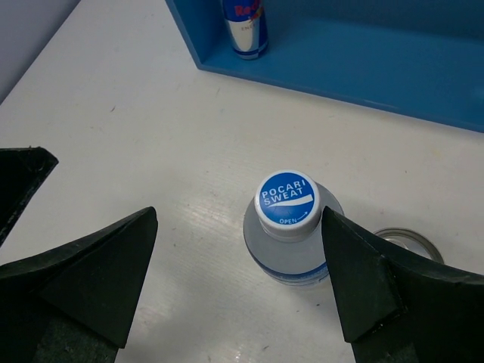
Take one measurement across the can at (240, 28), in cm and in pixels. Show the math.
Physical size ≈ 4.8 cm
Endpoints: (228, 30), (265, 26)
Size in the image = √((265 - 228)² + (30 - 26)²) = 37 px
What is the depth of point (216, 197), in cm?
36.3
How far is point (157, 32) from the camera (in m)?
0.49
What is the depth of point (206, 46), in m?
0.43
